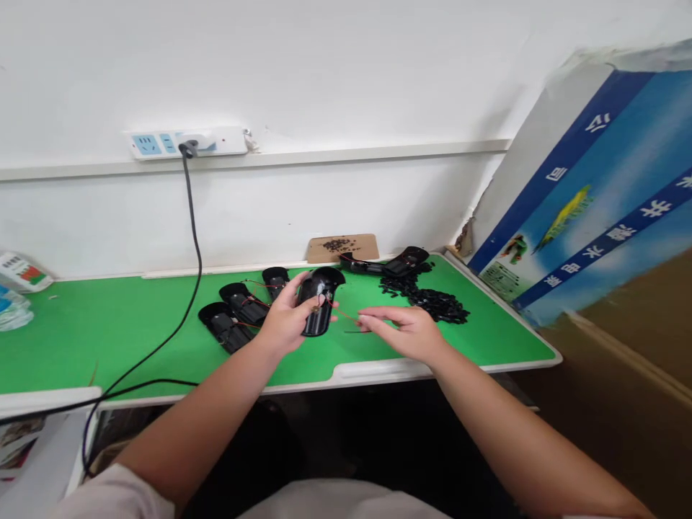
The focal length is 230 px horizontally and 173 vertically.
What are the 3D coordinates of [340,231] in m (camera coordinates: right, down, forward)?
(-0.019, -0.092, 0.584)

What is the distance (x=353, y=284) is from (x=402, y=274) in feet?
0.396

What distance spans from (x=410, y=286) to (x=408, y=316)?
259mm

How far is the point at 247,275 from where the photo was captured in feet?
1.792

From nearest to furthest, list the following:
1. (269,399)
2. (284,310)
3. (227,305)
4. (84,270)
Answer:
1. (284,310)
2. (227,305)
3. (84,270)
4. (269,399)

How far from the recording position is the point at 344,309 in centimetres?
47.8

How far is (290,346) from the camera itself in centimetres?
30.4

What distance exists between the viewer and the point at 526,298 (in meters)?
0.518

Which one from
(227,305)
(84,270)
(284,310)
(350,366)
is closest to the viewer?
(284,310)

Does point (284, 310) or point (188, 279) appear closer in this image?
point (284, 310)

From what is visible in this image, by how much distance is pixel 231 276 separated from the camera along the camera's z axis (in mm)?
540

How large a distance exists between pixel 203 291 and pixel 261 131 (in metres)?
0.439

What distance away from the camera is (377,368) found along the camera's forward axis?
0.377 meters

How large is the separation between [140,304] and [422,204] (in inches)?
28.09

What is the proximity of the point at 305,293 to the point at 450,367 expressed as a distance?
0.211 m

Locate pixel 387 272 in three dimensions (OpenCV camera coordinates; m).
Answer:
(0.089, 0.041, 0.561)

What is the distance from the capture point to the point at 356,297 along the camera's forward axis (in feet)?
1.680

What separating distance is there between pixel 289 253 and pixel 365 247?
196mm

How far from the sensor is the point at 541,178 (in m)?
0.423

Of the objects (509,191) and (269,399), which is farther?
(269,399)

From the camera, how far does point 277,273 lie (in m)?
0.515

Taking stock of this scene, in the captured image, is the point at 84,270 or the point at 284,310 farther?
the point at 84,270

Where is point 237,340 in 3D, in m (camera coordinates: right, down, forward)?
(-0.183, 0.184, 0.363)
